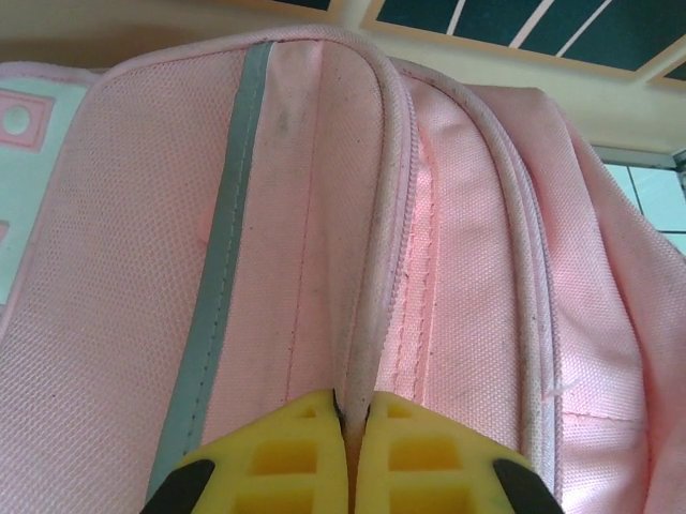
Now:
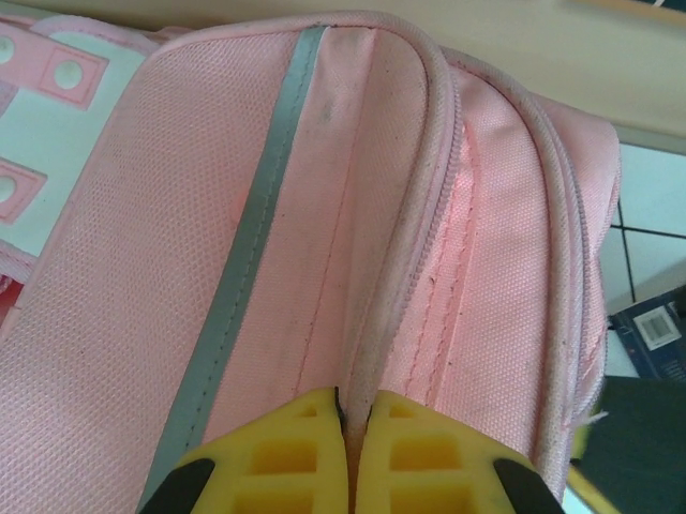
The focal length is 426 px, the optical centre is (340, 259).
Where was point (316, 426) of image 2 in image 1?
on the gripper
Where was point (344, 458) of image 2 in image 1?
on the gripper
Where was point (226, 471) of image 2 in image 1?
on the gripper
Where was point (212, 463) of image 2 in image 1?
on the gripper
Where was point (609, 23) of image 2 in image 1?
[412, 50]
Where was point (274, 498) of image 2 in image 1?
on the gripper
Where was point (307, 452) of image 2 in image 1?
on the gripper
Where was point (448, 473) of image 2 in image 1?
on the gripper
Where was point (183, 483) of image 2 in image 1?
on the gripper
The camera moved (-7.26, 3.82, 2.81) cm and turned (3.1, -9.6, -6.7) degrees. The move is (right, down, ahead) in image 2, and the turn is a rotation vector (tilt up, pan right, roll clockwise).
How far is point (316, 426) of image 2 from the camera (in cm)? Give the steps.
In image 1: it moves with the camera, so can't triangulate
Depth by eye ≈ 7.4 cm
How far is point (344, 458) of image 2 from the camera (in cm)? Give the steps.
In image 1: it moves with the camera, so can't triangulate
Depth by eye ≈ 6.5 cm
